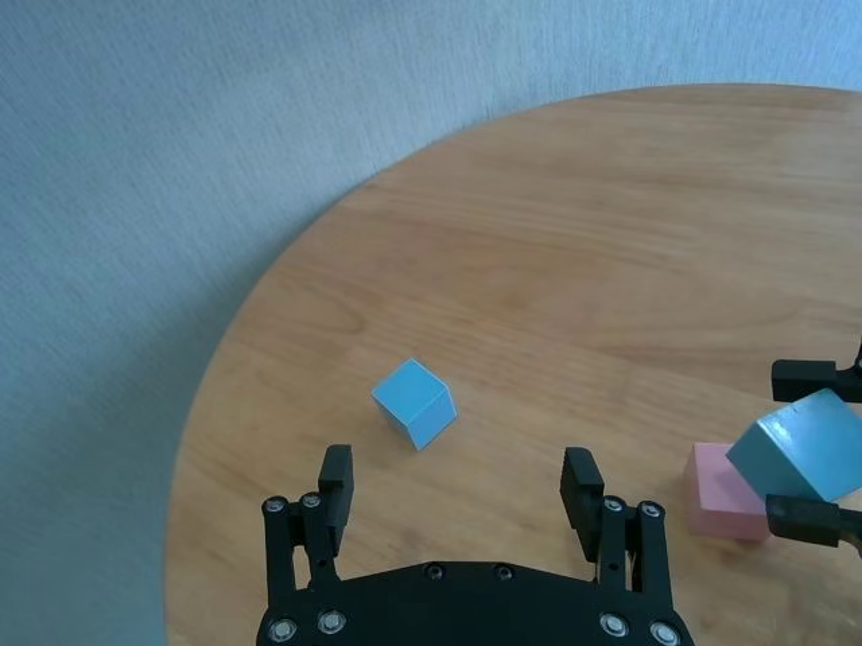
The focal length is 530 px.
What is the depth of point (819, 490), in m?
0.16
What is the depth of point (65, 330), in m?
0.41
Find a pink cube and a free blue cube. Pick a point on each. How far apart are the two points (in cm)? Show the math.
Pink cube: at (723, 493), depth ≈ 21.2 cm
Free blue cube: at (414, 401), depth ≈ 27.3 cm
Offset across the image ≈ 13.0 cm
Depth offset = 27.3 − 21.2 = 6.1 cm
Total distance = √(offset across the image² + depth offset²) = √(13.0² + 6.1²) = 14.4 cm
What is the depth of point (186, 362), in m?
0.49
